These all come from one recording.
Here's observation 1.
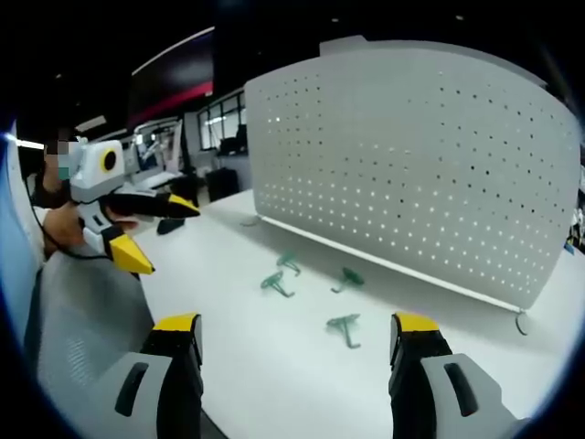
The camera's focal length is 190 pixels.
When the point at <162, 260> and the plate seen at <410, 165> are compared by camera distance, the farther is the point at <162, 260>.
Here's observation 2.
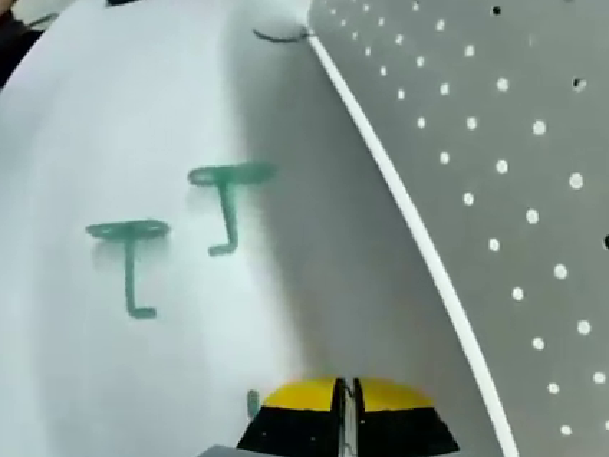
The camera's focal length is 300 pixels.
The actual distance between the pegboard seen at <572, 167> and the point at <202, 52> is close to 11.0 in.
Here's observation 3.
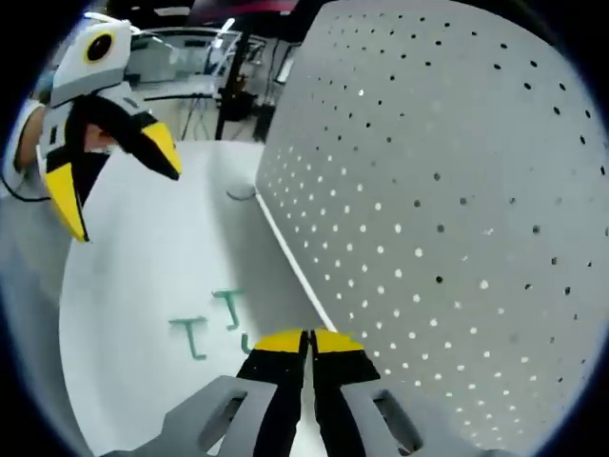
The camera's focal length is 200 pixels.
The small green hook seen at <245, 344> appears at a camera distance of 7.3 in.
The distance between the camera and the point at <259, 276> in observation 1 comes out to 12.7 in.
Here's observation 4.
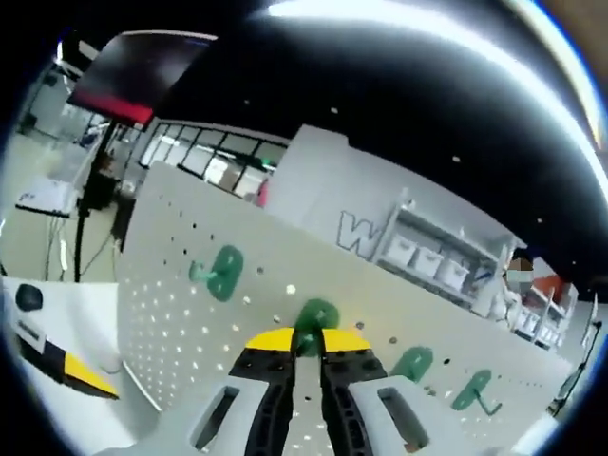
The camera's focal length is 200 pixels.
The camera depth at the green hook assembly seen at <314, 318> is 4.9 in.
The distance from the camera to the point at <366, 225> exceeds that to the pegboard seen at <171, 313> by 93.6 in.
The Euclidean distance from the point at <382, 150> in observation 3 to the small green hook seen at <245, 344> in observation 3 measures 9.0 in.
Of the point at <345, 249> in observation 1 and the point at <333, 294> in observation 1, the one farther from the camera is the point at <345, 249> in observation 1.
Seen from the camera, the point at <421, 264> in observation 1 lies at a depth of 11.0 in.
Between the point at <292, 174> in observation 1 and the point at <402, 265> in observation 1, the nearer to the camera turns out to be the point at <402, 265> in observation 1.
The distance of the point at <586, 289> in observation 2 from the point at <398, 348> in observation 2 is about 3.7 in.
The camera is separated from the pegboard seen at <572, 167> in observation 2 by 3.0 in.
